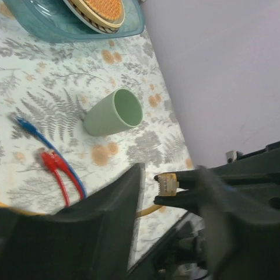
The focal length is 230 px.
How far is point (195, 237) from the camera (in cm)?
55.8
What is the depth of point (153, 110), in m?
0.684
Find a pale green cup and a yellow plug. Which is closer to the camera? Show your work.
Pale green cup: at (112, 112), depth: about 39.7 cm
Yellow plug: at (167, 183), depth: about 15.5 cm
Comparison: 15.5 < 39.7
Answer: yellow plug
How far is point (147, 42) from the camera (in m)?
0.770
